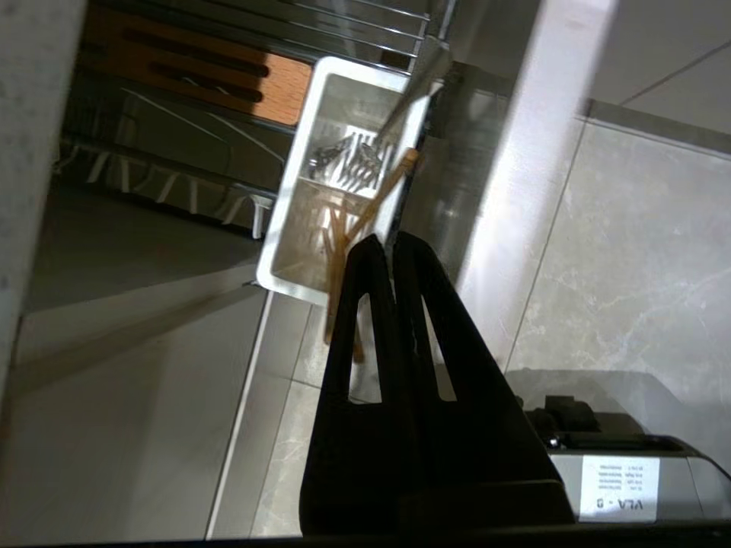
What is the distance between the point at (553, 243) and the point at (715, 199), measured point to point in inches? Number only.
11.1
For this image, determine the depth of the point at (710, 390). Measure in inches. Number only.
36.4
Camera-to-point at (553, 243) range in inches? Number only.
35.8
